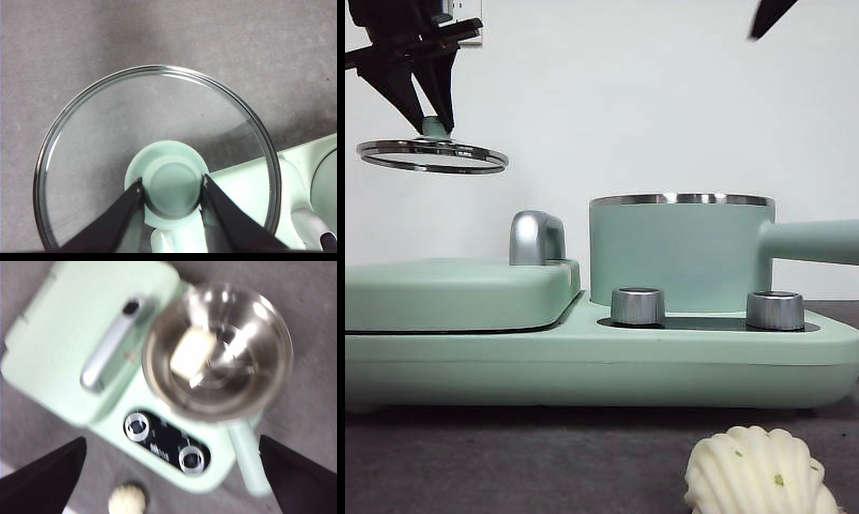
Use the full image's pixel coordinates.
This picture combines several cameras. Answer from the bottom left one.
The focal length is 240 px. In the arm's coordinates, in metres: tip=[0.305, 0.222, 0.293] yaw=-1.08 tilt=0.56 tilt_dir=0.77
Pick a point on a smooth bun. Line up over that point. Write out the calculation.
Smooth bun: pixel (127, 501)
Going straight down, the gripper lands at: (197, 432)
Error right in the picture ≈ -0.106 m
Error up in the picture ≈ -0.102 m
Picture right, in the arm's axes = (cos(yaw), sin(yaw)) = (cos(-1.08), sin(-1.08)) = (0.471, -0.882)
Picture up, in the arm's axes = (-sin(yaw), cos(yaw)) = (0.882, 0.471)
Move = error right · picture right + error up · picture up = -0.106 · (0.471, -0.882) + (-0.102) · (0.882, 0.471) = (-0.140, 0.045) m
Goal = tip + move = (0.305, 0.222) + (-0.140, 0.045) = (0.165, 0.267) m
Length of the move = √((-0.140)² + 0.045²) = 0.147 m
Lined up to begin with (within 0.02 m)? 0.147 ≥ 0.02, so no
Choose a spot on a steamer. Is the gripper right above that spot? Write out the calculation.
Steamer: pixel (157, 373)
Going straight down, the gripper lands at: (197, 432)
Error right in the picture ≈ -0.038 m
Error up in the picture ≈ 0.065 m
Picture right, in the arm's axes = (cos(yaw), sin(yaw)) = (cos(-1.08), sin(-1.08)) = (0.471, -0.882)
Picture up, in the arm's axes = (-sin(yaw), cos(yaw)) = (0.882, 0.471)
Move = error right · picture right + error up · picture up = -0.038 · (0.471, -0.882) + 0.065 · (0.882, 0.471) = (0.039, 0.064) m
Goal = tip + move = (0.305, 0.222) + (0.039, 0.064) = (0.344, 0.286) m
Length of the move = √(0.039² + 0.064²) = 0.075 m
Lined up (within 0.02 m)? 0.075 ≥ 0.02, so no
